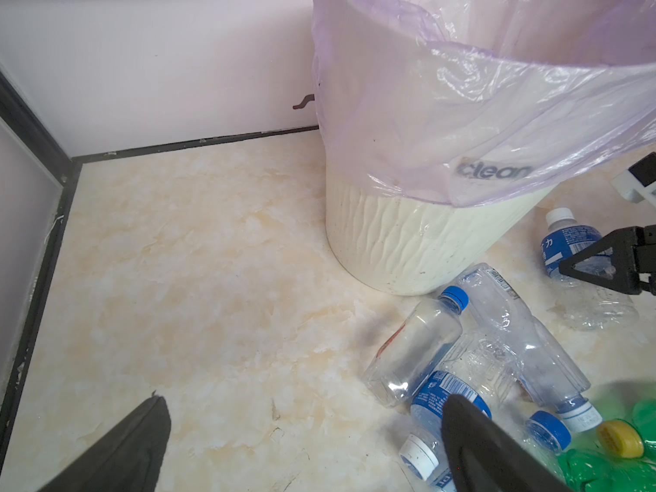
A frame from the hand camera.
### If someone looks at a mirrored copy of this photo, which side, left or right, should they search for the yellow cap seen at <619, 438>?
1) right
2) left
2

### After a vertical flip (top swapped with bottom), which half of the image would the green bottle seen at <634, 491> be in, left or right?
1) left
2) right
2

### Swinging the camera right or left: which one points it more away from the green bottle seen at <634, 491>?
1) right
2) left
2

